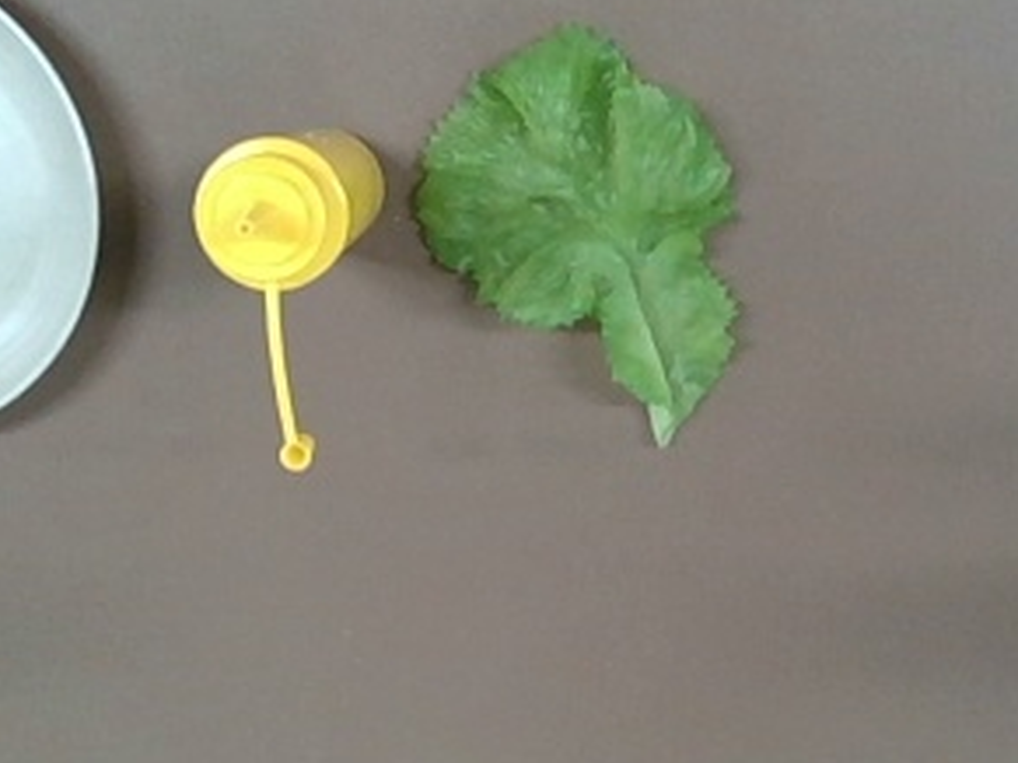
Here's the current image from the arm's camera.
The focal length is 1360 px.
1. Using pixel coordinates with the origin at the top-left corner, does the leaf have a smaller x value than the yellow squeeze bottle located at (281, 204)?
No
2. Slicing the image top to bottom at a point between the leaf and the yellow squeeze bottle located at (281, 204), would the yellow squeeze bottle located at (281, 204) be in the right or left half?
Left
